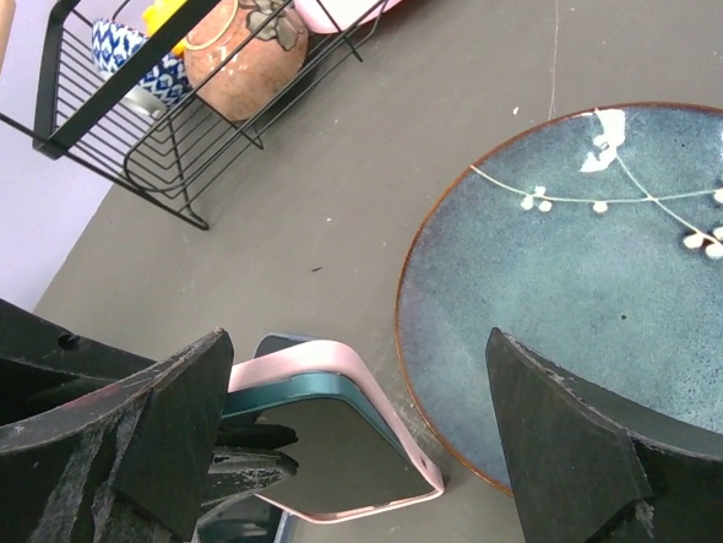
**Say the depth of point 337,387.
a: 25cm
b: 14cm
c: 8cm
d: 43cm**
b

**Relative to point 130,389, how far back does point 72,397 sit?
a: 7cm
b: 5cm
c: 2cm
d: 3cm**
a

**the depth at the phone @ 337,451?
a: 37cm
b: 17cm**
b

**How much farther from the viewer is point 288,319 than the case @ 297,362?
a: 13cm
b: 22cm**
b

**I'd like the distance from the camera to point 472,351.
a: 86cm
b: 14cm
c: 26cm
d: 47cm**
c

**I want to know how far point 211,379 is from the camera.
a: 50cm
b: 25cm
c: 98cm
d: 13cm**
d

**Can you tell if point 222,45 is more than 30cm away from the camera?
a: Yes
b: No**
a

